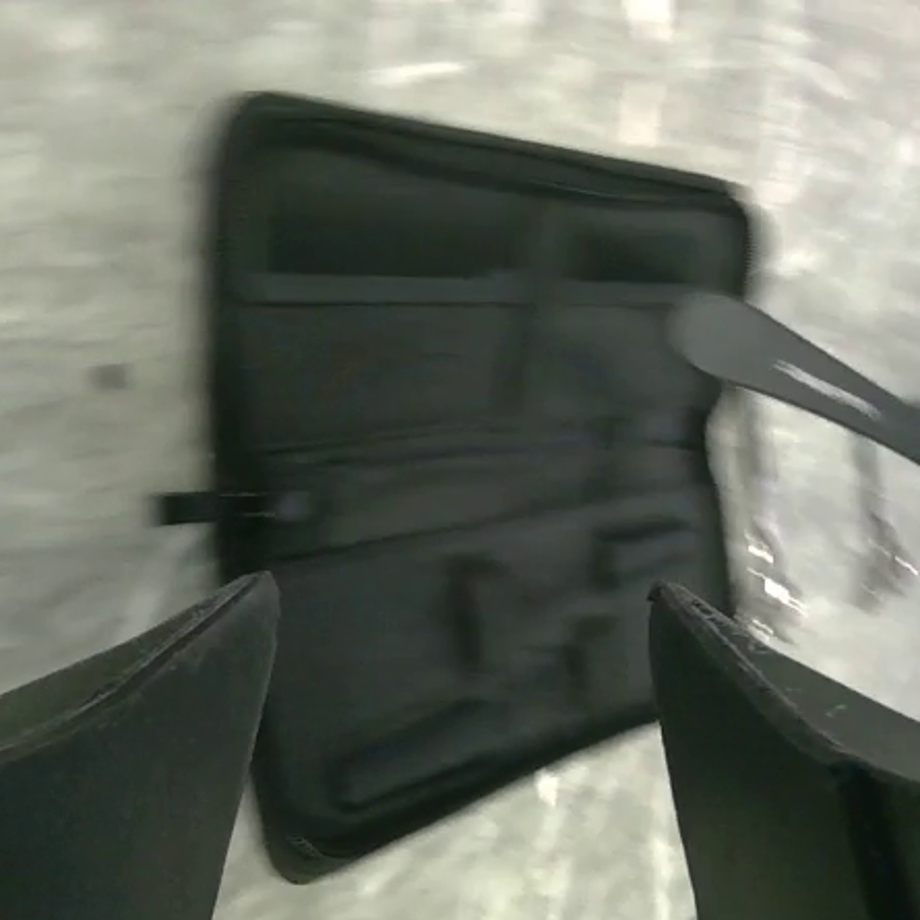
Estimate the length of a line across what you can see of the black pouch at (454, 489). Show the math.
Actual span ≈ 21.1 cm
Edge pixels: (404, 837), (506, 139)
Apparent span = √((506 − 404)² + (837 − 139)²) = 705 px
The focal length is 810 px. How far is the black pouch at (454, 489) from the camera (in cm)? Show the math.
Distance from the camera = focal length × actual span / apparent span = 810 × 21.1 / 705 = 24.2 cm
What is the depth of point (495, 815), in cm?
31.8
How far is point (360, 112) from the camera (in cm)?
20.9
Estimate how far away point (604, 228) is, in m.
0.271
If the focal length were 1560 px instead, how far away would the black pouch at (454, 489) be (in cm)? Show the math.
Distance from the camera = focal length × actual span / apparent span = 1560 × 21.1 / 705 = 46.7 cm
